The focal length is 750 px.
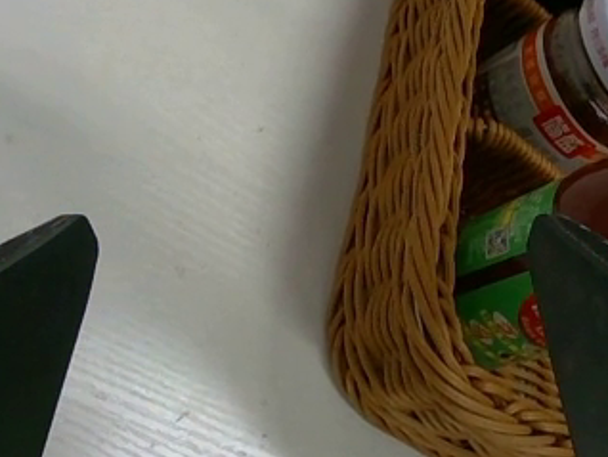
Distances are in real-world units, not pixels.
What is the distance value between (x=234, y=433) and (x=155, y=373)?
3.2 cm

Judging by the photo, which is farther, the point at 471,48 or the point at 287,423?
the point at 471,48

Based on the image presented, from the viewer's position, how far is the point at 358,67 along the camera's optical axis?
0.332 m

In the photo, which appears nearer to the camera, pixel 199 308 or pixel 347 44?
pixel 199 308

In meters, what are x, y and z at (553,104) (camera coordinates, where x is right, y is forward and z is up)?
(0.096, 0.280, 0.048)

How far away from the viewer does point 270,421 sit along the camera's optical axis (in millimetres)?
251

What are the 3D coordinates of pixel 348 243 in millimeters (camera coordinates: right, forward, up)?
(17, 287, -5)

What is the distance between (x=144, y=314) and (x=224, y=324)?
1.12 inches

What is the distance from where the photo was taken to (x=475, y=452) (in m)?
0.268

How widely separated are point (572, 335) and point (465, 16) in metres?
0.187

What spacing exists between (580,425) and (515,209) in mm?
125

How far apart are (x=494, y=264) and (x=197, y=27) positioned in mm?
144

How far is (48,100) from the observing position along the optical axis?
0.795 feet

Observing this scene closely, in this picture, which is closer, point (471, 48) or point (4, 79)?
point (4, 79)

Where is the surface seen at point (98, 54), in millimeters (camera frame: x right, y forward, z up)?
(-72, 258, 61)

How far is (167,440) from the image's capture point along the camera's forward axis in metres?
0.230

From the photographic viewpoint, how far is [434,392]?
8.92 inches

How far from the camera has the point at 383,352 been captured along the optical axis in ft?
0.824

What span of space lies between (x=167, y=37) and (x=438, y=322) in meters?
0.146

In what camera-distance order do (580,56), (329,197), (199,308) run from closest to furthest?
(199,308) → (580,56) → (329,197)

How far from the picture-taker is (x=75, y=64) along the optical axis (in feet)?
0.826

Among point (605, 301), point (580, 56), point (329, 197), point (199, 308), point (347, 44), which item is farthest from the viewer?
point (347, 44)

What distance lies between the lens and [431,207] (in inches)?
9.52
